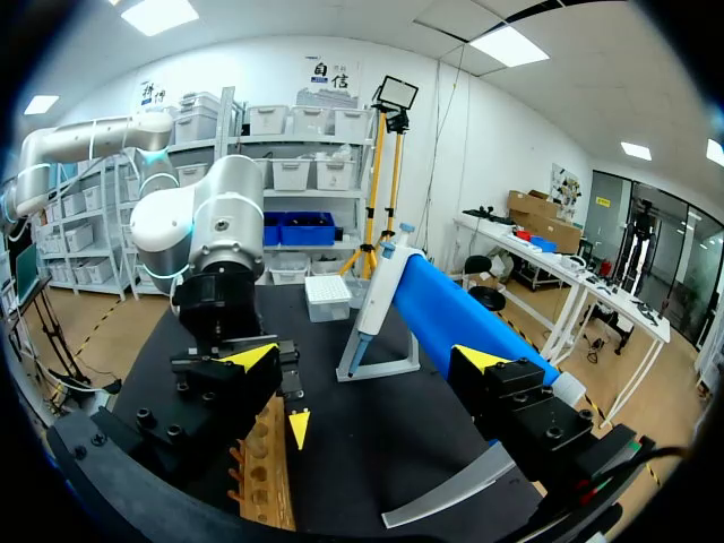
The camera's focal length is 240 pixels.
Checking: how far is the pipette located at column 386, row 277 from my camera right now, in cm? I'd say 27.8 cm.
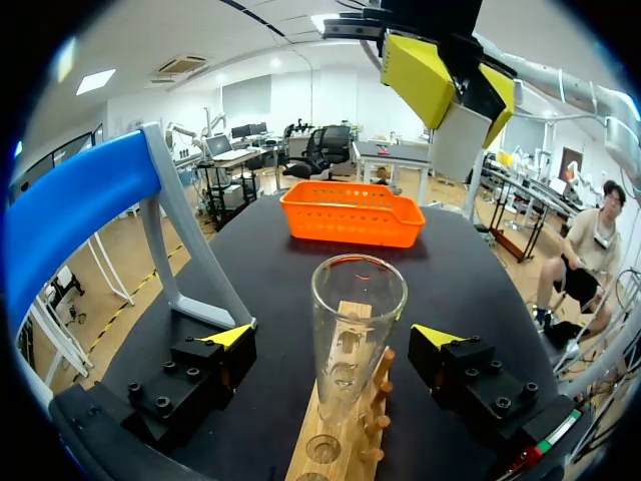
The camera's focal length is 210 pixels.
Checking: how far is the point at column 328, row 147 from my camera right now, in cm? I'd say 297.7 cm.
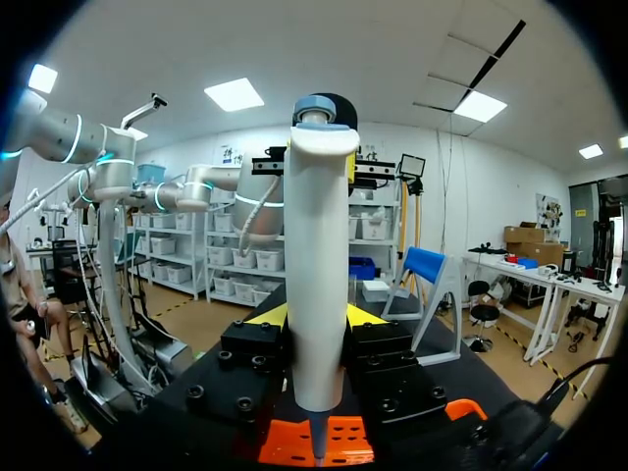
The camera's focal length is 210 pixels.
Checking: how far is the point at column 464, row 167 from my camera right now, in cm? I'd say 250.6 cm.
